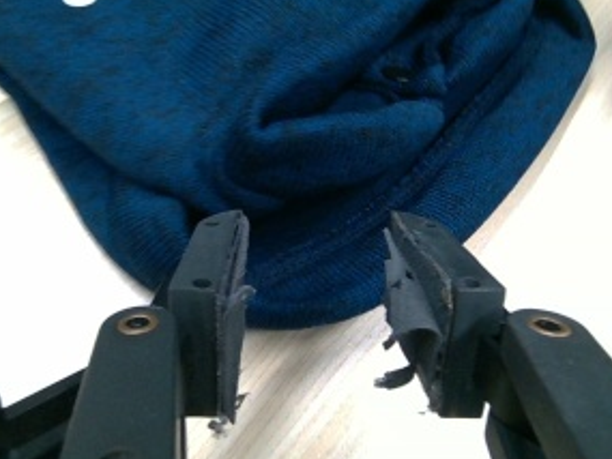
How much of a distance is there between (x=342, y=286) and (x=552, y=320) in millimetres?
70

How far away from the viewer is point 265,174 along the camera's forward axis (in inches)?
5.17

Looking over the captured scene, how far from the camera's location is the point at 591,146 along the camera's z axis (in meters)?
0.20

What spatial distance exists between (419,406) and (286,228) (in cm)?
6.6

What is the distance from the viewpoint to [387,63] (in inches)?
6.64

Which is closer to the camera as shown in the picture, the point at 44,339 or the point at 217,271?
the point at 217,271

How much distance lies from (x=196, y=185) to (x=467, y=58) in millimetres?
106

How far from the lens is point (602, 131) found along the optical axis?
203 millimetres

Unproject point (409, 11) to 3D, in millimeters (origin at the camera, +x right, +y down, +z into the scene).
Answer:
(36, -77, 167)

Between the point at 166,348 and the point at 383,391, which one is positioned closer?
the point at 166,348

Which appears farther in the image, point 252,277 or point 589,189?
point 589,189

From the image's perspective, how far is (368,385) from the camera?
139 mm

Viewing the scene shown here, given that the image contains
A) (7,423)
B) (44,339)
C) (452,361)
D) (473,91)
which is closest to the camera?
(7,423)

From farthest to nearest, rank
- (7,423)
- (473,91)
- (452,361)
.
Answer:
(473,91) → (452,361) → (7,423)

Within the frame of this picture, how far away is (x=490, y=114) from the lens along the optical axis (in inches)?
7.07

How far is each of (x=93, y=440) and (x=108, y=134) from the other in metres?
0.11

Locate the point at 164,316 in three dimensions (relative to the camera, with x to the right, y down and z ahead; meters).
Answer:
(-0.022, 0.013, 0.070)

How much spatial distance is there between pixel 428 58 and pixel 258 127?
7.4 cm

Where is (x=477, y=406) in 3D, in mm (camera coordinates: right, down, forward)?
(29, 31, 82)

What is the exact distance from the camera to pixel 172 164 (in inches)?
5.28

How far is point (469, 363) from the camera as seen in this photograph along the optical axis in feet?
0.26

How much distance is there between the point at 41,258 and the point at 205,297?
0.334 feet

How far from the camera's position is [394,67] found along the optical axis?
0.17 m
